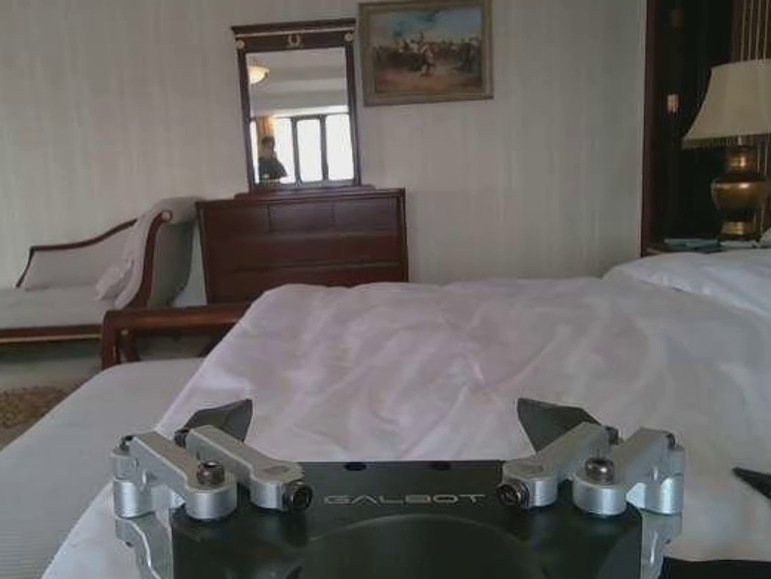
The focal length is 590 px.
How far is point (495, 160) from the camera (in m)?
3.690
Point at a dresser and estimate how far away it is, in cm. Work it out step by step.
Pixel: (333, 239)
Edges: (201, 251), (406, 232)
Size in the image = √((406 − 201)² + (251 − 232)²) = 206 px
Actual size ≈ 115.4 cm
Distance = focal length × actual size / size in the image = 590 × 115.4 / 206 = 330.5 cm
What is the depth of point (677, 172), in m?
3.564
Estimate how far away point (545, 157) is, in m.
3.692
